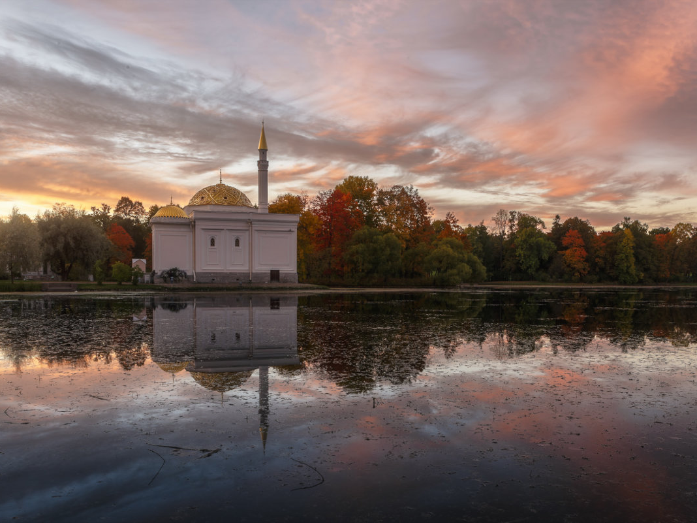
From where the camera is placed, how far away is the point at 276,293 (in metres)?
43.9

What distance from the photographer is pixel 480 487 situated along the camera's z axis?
5.57 meters

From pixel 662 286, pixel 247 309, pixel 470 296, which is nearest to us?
pixel 247 309

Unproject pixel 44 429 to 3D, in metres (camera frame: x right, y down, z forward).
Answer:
(-4.30, 2.37, 7.27)

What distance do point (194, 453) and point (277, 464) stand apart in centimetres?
113

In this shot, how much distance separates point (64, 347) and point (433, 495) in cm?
1213

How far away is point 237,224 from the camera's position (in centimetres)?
5529

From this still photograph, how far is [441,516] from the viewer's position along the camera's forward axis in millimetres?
4953

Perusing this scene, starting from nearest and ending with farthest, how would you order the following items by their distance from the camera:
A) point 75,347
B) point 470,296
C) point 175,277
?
point 75,347
point 470,296
point 175,277

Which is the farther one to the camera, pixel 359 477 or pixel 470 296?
pixel 470 296

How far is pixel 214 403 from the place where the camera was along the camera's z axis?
8580 mm

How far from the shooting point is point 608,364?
12429mm

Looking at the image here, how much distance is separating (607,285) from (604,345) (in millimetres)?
71150

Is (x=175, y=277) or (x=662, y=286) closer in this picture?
(x=175, y=277)

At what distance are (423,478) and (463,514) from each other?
81 centimetres

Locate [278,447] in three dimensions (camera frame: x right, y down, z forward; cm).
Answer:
(-88, 236, 658)

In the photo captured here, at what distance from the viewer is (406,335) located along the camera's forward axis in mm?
16918

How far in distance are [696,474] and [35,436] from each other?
8250mm

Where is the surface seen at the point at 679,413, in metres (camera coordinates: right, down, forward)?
(5.26, 2.42, 8.41)

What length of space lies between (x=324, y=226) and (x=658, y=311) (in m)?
40.9

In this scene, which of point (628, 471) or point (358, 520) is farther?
point (628, 471)

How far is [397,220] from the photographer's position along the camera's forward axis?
67085 mm

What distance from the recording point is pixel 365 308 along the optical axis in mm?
28104
